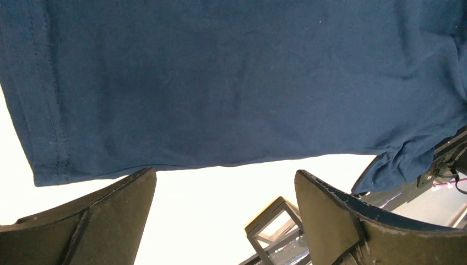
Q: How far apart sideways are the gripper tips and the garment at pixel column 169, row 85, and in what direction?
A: 4.3 centimeters to the left
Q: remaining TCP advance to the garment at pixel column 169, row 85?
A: 6.5 centimeters
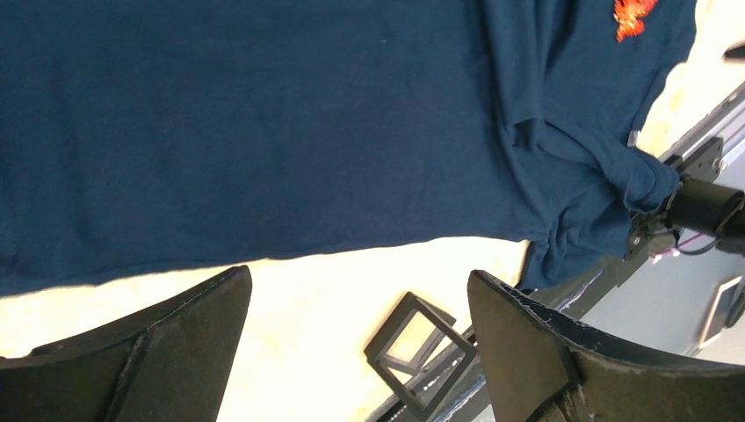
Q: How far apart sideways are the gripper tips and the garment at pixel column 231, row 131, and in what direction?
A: 7.6 centimeters to the left
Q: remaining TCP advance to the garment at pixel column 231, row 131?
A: 9.6 centimeters
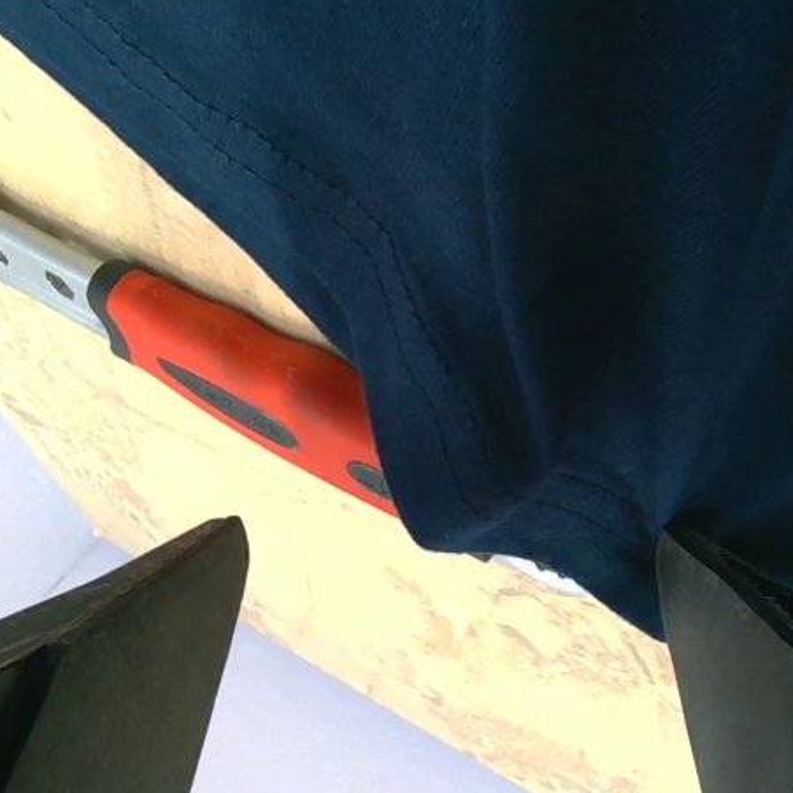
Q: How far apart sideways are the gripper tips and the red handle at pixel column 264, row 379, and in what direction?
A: 4.0 centimeters to the left
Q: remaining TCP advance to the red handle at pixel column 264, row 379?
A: 3.0 centimeters
